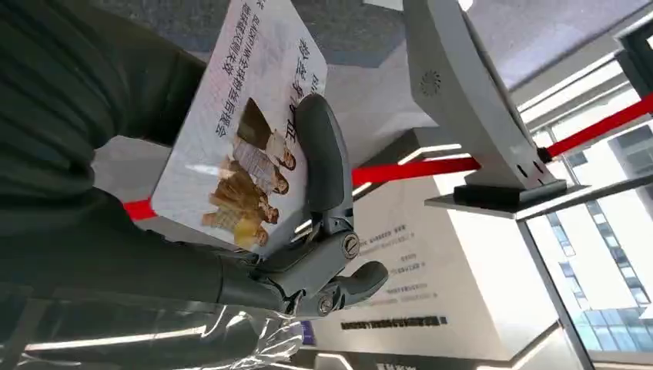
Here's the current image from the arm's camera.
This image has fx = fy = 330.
What's the camera depth reading for the surface at (x=439, y=322)? Say it as you would aloud. Answer: three hundred twenty-four centimetres
What's the camera depth reading for the surface at (x=372, y=253)? Say it as you would aloud. Answer: three hundred ninety-eight centimetres
What's the camera depth reading for the surface at (x=374, y=222)? Say it as you would aloud. Answer: three hundred eighty-eight centimetres
